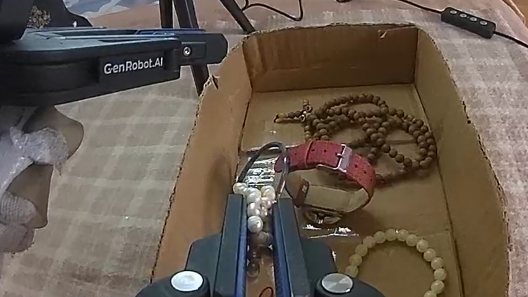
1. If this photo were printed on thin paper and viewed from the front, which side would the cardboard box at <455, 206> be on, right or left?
right
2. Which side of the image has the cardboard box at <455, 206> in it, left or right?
right
